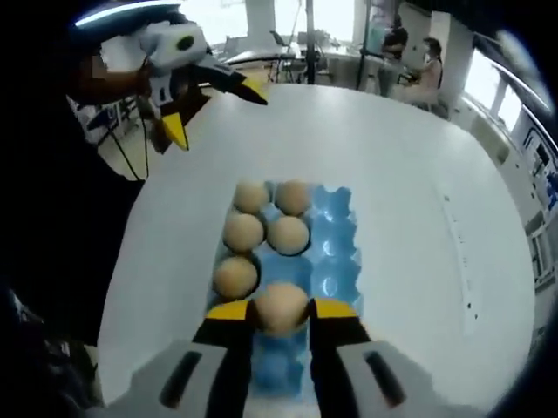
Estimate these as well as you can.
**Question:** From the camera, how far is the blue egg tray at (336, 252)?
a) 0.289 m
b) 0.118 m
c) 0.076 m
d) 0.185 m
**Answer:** d

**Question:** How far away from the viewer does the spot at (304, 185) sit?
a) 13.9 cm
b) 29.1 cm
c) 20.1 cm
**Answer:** c

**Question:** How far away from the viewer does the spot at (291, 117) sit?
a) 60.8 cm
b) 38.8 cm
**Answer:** b

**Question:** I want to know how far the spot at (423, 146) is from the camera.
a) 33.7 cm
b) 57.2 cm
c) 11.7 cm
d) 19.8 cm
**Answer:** a

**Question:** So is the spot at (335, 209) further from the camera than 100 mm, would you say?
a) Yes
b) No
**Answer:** a

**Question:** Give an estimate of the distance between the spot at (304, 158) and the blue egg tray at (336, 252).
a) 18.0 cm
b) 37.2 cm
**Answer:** a

